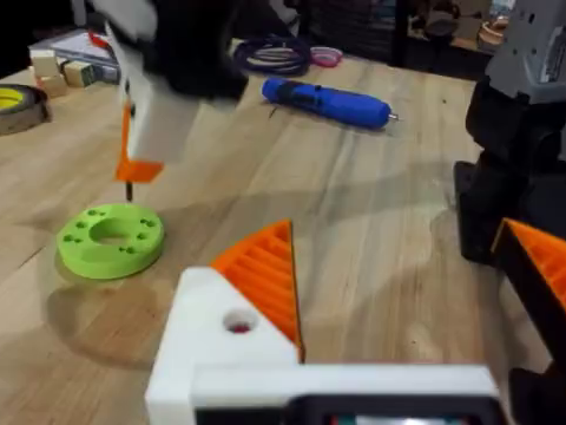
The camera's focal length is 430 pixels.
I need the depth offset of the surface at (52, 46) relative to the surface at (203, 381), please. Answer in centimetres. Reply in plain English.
About 61.5 centimeters further away.

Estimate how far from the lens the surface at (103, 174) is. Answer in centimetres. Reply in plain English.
It's 49.7 centimeters away.

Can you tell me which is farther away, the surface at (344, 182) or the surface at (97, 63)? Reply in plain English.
It would be the surface at (97, 63).

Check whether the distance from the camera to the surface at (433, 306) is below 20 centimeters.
No

